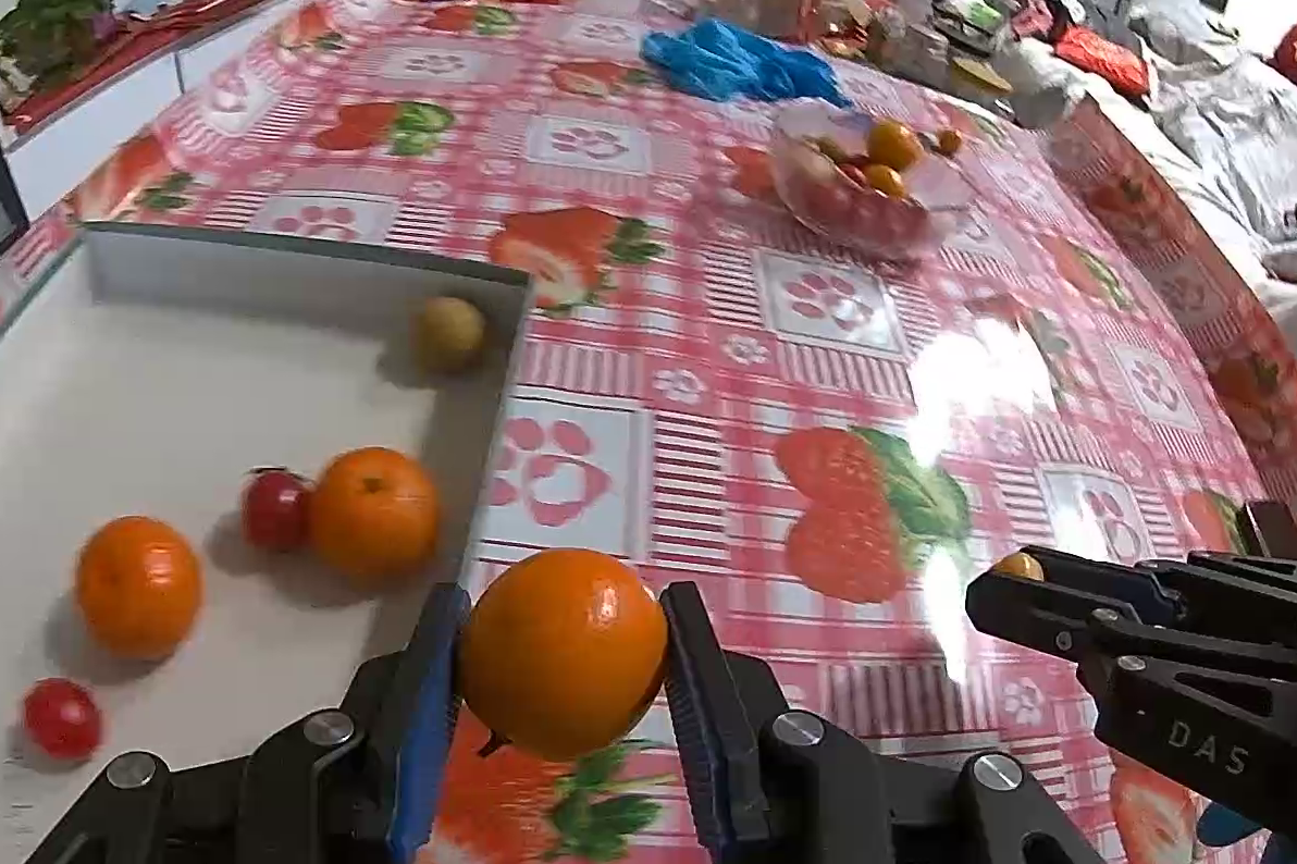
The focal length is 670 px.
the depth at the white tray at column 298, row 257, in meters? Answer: Depth: 0.240 m.
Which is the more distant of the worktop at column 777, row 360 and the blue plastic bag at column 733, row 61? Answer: The blue plastic bag is the more distant one.
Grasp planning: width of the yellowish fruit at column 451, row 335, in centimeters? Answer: Probably around 2.7 cm.
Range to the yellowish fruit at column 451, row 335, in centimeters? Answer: 23.2 cm from the camera.
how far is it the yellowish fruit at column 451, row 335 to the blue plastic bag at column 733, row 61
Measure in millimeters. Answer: Just about 383 mm.
